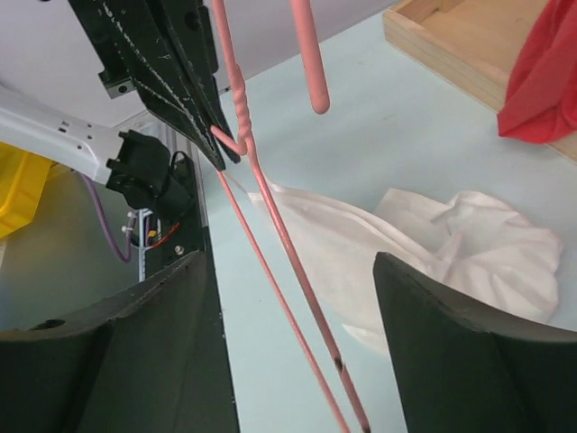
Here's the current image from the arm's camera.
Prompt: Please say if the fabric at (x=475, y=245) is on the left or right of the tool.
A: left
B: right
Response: B

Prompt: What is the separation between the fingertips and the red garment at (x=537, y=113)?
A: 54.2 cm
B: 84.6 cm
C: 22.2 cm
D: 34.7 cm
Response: D

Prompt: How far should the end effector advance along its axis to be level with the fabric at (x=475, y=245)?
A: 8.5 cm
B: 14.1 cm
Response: B

